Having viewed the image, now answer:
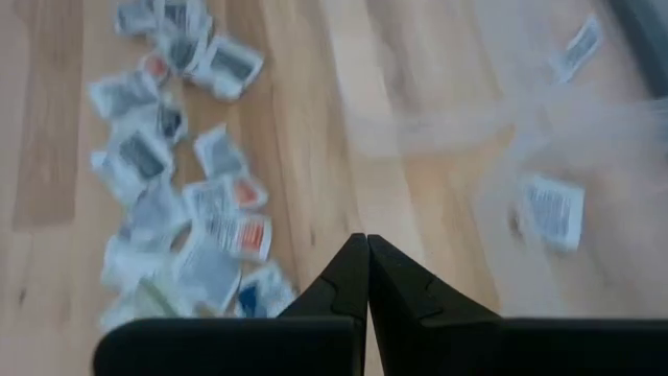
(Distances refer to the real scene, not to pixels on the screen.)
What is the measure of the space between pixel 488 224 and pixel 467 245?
25 millimetres

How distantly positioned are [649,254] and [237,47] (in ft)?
1.22

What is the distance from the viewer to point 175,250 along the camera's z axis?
9.83 inches

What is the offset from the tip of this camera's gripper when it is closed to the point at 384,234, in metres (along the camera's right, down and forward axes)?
(0.028, 0.016, 0.149)

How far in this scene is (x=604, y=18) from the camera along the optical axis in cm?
31.4

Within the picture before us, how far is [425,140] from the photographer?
280mm

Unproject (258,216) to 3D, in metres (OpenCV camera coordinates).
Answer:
(-0.058, 0.021, 0.260)

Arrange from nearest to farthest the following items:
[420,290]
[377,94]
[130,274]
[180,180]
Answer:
[420,290], [130,274], [180,180], [377,94]

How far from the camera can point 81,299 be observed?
0.24m

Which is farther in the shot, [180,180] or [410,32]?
[410,32]

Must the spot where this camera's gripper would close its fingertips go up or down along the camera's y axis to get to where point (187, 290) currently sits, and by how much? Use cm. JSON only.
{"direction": "down", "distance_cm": 5.3}

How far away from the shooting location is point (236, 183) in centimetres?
26.4

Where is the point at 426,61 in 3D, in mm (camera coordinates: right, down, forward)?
(83, -115, 303)

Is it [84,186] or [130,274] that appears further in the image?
[84,186]

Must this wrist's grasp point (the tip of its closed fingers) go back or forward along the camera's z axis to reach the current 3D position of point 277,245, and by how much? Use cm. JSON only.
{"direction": "forward", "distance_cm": 14.7}

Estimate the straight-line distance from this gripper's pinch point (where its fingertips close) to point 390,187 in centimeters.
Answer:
16.5

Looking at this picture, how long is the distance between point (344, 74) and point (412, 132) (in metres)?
0.08

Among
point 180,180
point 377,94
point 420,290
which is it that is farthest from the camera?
point 377,94

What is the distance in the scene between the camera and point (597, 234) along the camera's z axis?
0.842ft

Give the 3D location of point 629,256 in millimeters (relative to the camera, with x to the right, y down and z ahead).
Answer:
(222, 50, 251)

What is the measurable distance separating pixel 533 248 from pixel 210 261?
242mm

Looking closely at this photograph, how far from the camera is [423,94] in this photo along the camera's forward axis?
0.960 feet

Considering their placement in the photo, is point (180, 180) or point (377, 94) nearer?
point (180, 180)

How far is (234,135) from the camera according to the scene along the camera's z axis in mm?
283

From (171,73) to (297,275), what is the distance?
0.21 metres

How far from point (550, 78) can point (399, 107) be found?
0.14 metres

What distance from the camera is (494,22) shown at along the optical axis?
0.32 meters
